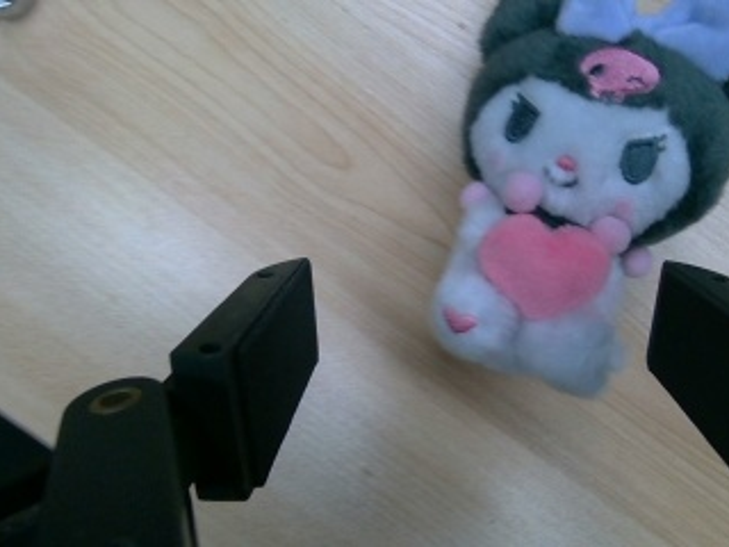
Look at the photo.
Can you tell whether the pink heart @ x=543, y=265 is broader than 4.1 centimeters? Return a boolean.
false
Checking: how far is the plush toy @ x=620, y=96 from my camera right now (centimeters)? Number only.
12.2
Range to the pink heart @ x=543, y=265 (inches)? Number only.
4.7
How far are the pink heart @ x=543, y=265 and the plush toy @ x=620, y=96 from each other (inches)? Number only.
1.8
